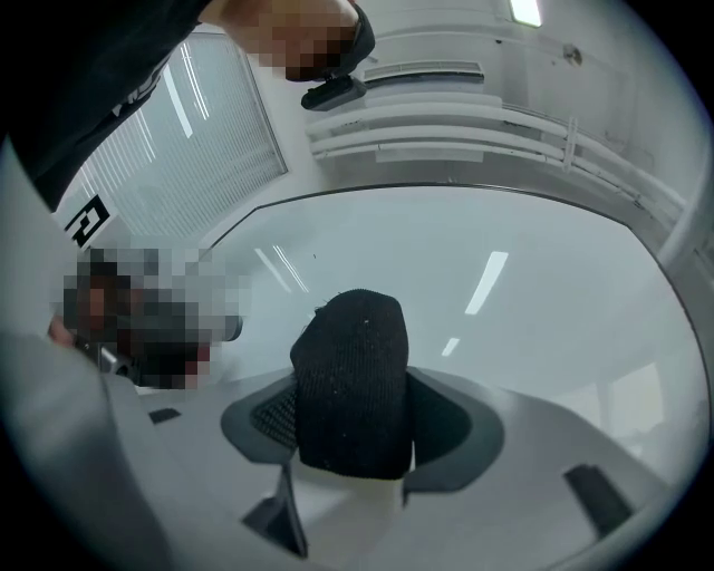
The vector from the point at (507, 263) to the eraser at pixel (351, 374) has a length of 20.4 cm.
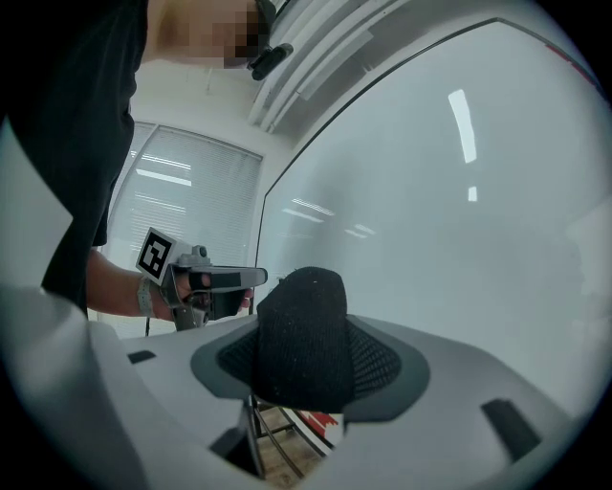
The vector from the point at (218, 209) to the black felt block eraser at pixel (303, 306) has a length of 120.8 cm.
